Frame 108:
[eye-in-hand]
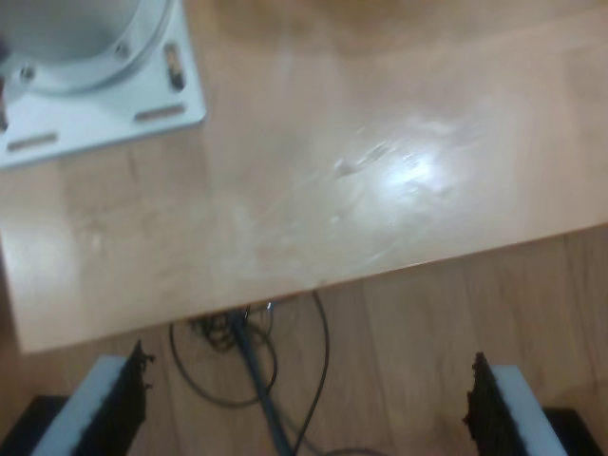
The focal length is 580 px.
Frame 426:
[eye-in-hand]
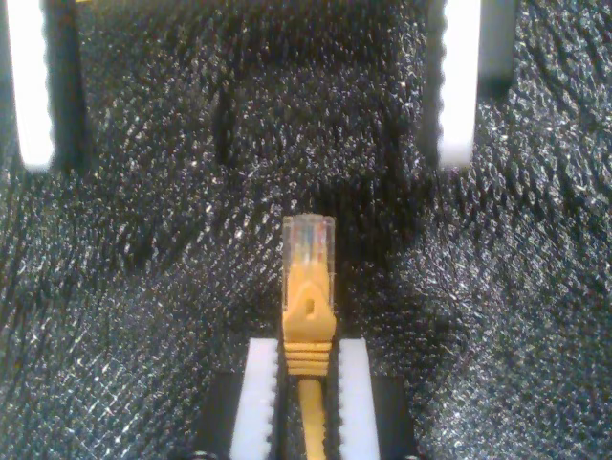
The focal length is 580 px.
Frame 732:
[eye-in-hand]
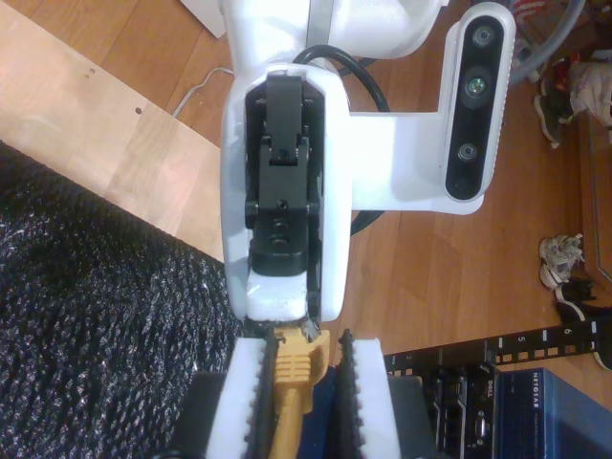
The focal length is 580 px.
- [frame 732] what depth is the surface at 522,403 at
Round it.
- 0.51 m
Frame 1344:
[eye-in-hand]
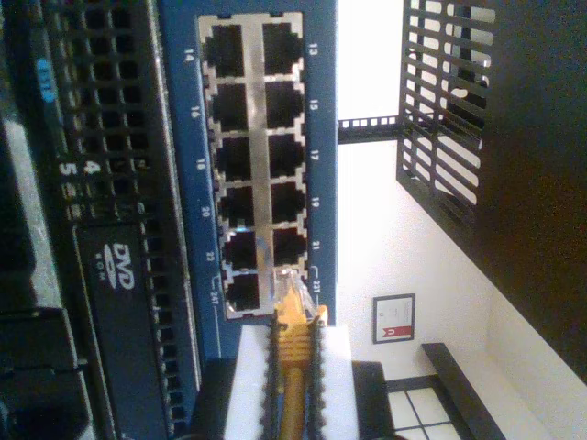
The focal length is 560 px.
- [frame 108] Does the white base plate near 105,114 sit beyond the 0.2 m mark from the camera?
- Yes
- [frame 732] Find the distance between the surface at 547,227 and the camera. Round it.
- 2.93 m
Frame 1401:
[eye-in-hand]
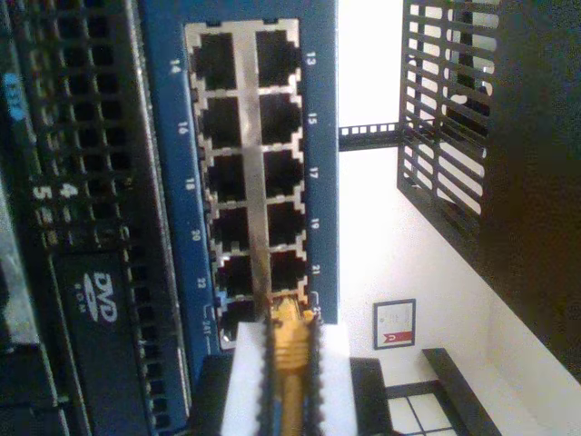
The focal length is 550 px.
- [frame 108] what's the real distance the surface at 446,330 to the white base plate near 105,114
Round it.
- 0.91 m
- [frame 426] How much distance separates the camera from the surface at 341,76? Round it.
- 0.38 m
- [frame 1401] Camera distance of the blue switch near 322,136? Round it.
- 0.14 m
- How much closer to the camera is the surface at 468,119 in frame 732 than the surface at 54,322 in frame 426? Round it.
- 0.15 m
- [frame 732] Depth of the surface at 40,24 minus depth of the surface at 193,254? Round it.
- 0.88 m
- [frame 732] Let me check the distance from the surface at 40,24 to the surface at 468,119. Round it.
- 1.47 m
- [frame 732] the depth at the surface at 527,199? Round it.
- 2.87 m
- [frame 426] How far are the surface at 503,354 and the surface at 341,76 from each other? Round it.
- 0.20 m
